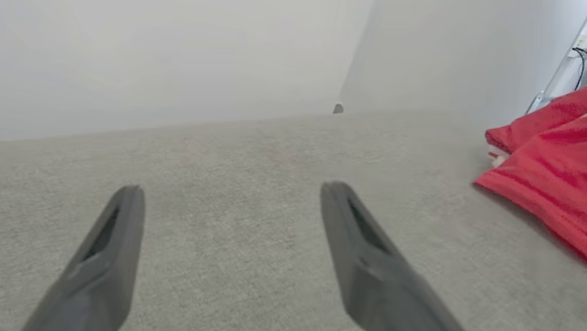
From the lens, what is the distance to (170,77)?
50.2 cm

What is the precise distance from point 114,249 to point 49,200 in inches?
7.45

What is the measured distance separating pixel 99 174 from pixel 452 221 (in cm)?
24.4

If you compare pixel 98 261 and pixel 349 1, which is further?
pixel 349 1

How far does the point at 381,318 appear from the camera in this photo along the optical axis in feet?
0.244

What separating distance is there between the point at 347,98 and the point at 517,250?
18.94 inches

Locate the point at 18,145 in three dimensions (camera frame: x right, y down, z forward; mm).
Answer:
(-183, -13, 276)

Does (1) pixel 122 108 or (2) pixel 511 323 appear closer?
(2) pixel 511 323

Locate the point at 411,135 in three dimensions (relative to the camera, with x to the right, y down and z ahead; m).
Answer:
(0.120, -0.032, 0.475)

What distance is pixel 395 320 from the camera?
2.80 inches

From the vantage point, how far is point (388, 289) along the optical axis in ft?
0.242

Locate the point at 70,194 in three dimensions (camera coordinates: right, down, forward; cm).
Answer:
(-12.9, 1.8, 24.6)

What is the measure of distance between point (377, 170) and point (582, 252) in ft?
0.498

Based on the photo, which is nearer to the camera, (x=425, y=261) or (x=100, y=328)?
(x=100, y=328)

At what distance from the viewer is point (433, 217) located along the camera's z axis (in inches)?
12.98

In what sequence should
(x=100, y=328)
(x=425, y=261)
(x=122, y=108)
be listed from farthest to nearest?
1. (x=122, y=108)
2. (x=425, y=261)
3. (x=100, y=328)

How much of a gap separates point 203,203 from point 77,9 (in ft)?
0.849

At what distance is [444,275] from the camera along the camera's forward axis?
0.272m

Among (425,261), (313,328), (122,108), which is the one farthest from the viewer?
(122,108)

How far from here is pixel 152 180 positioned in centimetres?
27.8

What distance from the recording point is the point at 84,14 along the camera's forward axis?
1.304 feet

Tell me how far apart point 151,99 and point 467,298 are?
1.252 feet

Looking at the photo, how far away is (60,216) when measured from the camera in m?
0.227
